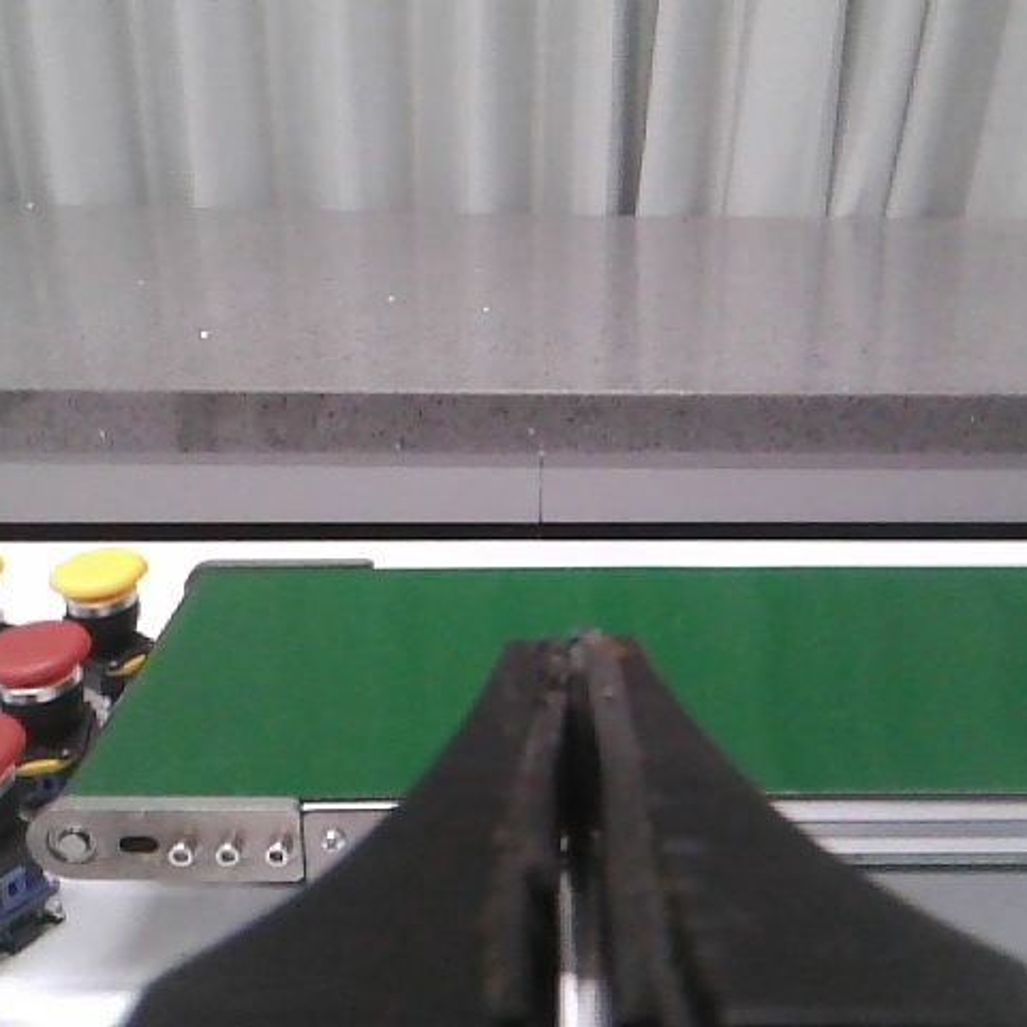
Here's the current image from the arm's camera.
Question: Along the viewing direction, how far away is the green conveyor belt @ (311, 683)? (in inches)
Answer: Looks like 15.0 inches.

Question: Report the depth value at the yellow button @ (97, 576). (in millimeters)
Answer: About 441 millimeters from the camera.

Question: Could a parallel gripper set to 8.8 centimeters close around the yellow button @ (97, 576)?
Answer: yes

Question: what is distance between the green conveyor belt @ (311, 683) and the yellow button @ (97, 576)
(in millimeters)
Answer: My estimate is 123 millimeters.

